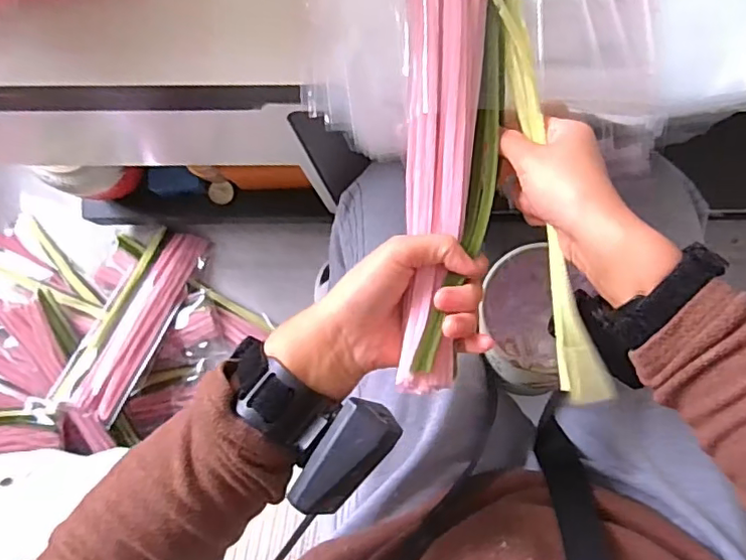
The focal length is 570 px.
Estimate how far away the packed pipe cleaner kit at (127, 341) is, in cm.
85.5
